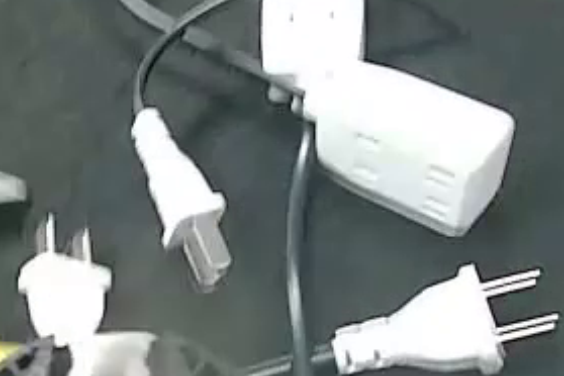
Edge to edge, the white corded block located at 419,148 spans 3.4 centimeters.
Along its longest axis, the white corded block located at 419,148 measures 5.7 centimeters.
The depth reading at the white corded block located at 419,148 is 23.7 centimeters.
